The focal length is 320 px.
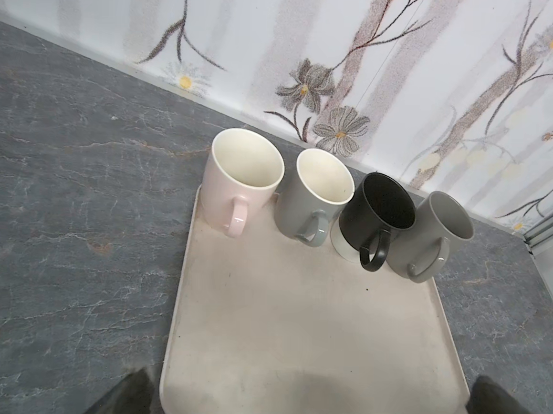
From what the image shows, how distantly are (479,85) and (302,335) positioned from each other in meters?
0.48

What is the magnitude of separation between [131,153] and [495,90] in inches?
22.85

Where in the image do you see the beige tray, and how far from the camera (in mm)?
(311, 321), 373 mm

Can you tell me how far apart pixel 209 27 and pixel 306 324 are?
41.5 centimetres

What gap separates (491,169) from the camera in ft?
2.07

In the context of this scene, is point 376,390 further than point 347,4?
No

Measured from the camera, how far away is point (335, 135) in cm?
59.6

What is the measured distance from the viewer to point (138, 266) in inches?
13.33

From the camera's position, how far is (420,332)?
0.42 meters

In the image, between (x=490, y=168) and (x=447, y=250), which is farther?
(x=490, y=168)

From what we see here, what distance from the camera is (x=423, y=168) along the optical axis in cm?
63.8

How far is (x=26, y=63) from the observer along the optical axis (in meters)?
0.43

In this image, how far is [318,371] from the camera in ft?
1.12

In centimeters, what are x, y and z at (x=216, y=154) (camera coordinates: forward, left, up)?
(34.9, 6.2, 5.2)

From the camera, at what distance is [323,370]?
346 millimetres

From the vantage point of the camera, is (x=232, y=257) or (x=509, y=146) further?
(x=509, y=146)

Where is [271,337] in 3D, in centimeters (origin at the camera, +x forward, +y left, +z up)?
(34.3, 0.4, -13.1)

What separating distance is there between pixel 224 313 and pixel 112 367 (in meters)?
0.10
